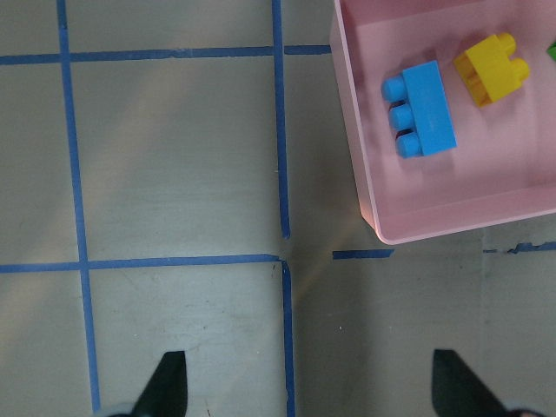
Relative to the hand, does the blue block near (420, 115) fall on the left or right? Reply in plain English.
With respect to the fingers, the blue block near (420, 115) is located on the right.
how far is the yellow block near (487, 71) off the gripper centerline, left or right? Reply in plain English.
To be in line with the yellow block near (487, 71), the fingertips should slide 20.6 cm to the right.
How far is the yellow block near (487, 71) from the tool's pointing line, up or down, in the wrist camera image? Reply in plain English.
The up/down move of the end effector in its own frame that lines it up with the yellow block near (487, 71) is 17.3 cm up.
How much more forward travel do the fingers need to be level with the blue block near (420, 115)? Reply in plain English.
For the fingertips to be even with the blue block near (420, 115), the arm must advance 29.0 cm.
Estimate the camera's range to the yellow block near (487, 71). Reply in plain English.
The estimated depth of the yellow block near (487, 71) from the camera is 42.8 cm.
